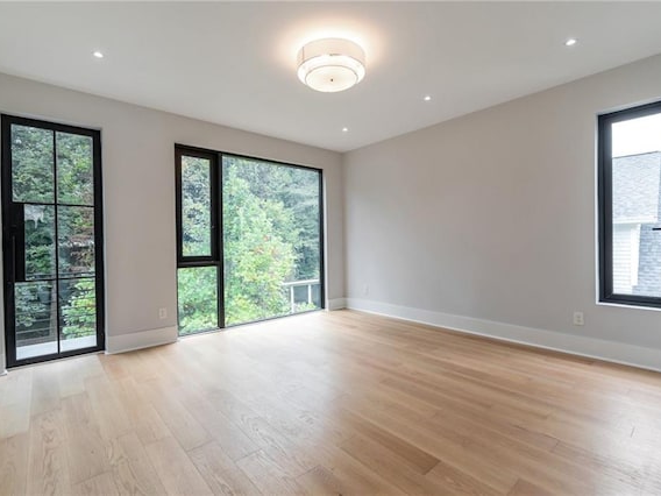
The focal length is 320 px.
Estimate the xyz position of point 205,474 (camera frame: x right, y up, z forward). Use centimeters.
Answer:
(-64, -116, 164)

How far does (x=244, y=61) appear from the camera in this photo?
2.80 m

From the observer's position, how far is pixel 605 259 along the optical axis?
3270 mm

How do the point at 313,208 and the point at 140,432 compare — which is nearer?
the point at 140,432

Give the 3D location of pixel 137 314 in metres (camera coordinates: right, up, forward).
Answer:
(-2.21, -0.77, 3.65)

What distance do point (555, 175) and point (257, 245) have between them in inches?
179

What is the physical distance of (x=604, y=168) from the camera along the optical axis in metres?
3.26

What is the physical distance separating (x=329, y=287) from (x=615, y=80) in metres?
4.36

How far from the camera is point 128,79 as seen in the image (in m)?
3.08

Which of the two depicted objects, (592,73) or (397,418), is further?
(592,73)

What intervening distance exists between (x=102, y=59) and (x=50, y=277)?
216 cm

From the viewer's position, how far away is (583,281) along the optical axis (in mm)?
3329

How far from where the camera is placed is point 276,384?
8.87 ft

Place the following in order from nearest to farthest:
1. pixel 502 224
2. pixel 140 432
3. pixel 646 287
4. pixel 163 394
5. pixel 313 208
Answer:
pixel 140 432 < pixel 163 394 < pixel 646 287 < pixel 502 224 < pixel 313 208

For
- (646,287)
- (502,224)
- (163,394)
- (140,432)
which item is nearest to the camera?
(140,432)

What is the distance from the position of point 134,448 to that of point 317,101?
3493 millimetres

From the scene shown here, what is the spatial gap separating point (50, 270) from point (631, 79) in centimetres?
586

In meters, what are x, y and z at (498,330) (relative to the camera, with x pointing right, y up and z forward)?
(2.01, -0.99, 3.94)

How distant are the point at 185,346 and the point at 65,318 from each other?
1.22m

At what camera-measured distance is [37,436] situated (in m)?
1.98

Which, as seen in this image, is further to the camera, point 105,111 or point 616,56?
point 105,111

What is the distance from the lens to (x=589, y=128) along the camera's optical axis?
3.26 meters

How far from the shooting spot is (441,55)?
110 inches
